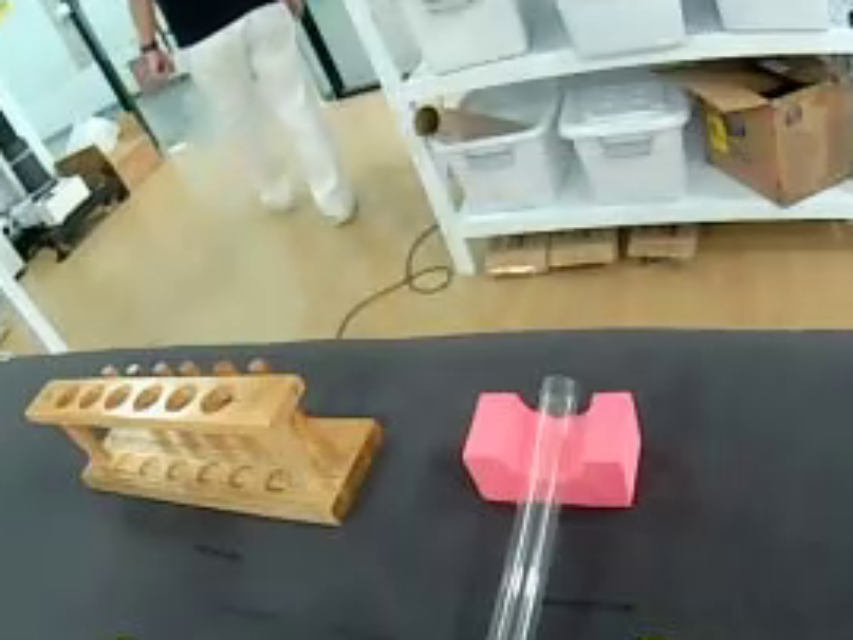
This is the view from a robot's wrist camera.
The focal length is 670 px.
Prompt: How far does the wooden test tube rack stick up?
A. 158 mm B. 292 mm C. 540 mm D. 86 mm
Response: D

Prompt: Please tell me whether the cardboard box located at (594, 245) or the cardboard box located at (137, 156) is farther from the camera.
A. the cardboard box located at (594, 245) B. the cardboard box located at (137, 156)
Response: B

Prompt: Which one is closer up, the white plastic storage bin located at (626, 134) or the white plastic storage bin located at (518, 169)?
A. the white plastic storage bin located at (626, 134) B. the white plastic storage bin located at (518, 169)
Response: A

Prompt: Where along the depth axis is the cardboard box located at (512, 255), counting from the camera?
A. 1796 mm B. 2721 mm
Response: A

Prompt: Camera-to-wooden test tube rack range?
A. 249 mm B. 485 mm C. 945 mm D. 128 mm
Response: B

